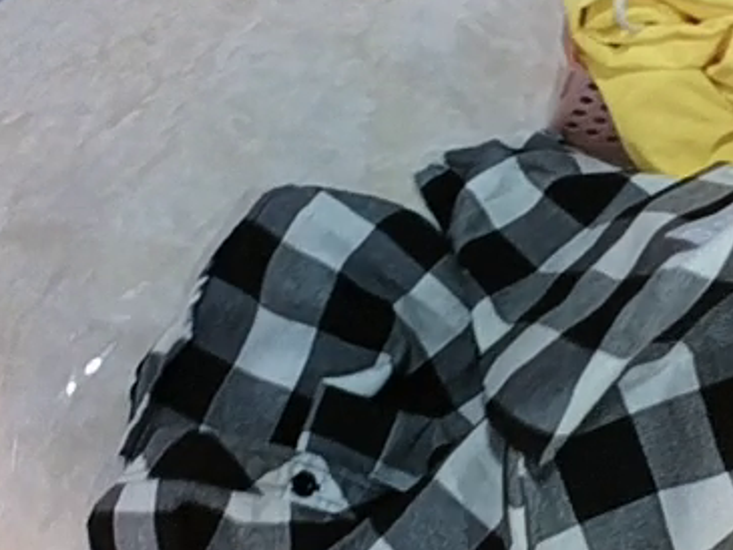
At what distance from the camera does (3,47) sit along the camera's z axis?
47.7cm

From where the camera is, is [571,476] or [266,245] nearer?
[571,476]

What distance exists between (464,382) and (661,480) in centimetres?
11.9

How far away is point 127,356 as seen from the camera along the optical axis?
390 millimetres

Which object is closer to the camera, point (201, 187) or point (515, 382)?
point (515, 382)

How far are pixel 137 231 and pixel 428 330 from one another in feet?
0.640

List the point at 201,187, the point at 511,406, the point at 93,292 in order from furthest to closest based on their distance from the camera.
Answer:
the point at 201,187 → the point at 93,292 → the point at 511,406

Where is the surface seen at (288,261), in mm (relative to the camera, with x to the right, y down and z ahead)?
(-43, -7, 375)

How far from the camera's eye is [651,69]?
35.8 centimetres

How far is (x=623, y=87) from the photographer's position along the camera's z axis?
368 mm

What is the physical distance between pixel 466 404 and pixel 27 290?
28.1cm

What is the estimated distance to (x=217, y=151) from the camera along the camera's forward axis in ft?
1.460

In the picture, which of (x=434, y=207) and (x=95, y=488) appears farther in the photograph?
(x=434, y=207)

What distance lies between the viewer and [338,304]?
37.7 cm

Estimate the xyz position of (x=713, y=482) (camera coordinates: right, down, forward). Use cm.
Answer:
(15.0, 9.2, 26.2)

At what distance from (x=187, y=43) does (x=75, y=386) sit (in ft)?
0.851

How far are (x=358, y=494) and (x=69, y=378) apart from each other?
0.625 feet

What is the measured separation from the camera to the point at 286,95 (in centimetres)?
46.5

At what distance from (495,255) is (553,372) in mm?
141

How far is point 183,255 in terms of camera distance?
41.6 cm

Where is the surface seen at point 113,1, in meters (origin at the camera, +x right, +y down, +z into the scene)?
(-0.208, -0.217, 0.497)

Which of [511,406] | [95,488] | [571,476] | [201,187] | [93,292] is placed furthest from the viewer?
[201,187]

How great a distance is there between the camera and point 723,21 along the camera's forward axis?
0.326 meters
